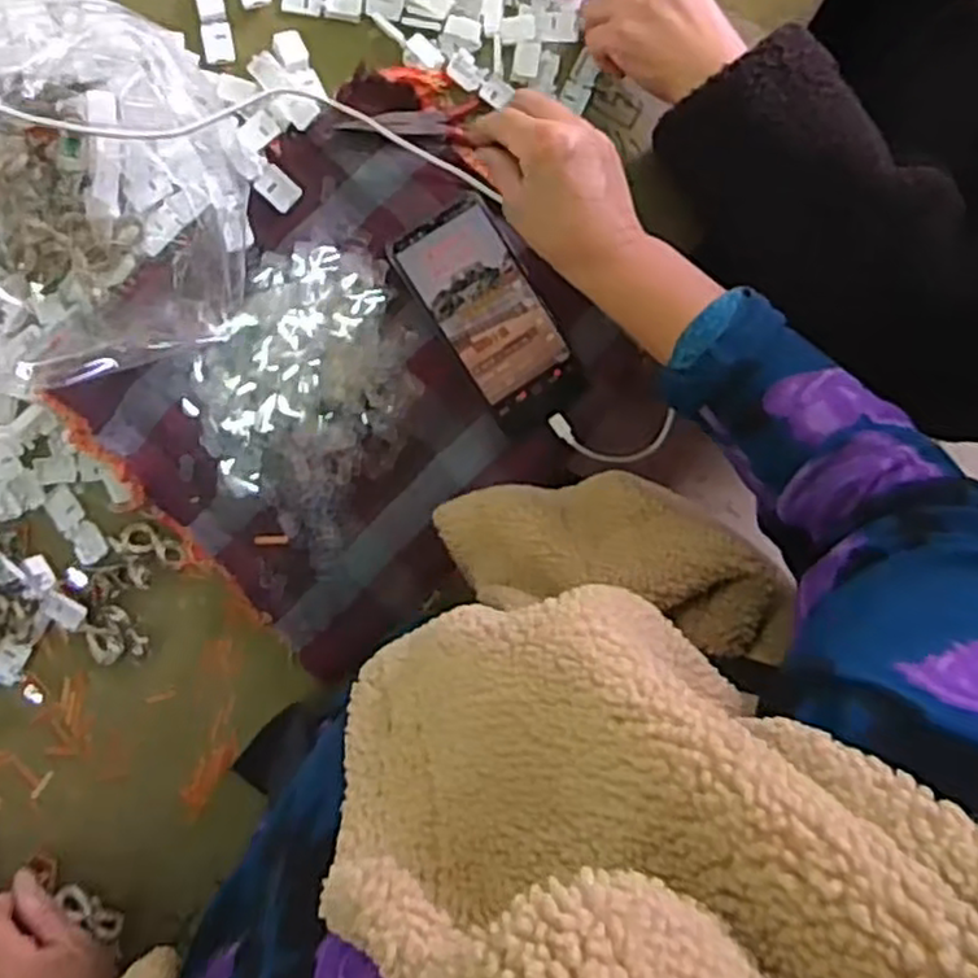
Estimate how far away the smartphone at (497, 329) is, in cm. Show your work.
Edge pixels: (431, 224), (556, 412)
True span across the line of sight ≈ 15.5 cm
Span in pixels = √((556 - 431)² + (412 - 224)²) = 226 px
Focal length ≈ 880 px
Depth = focal length × true span / span in pixels = 880 × 15.5 / 226 = 60.4 cm
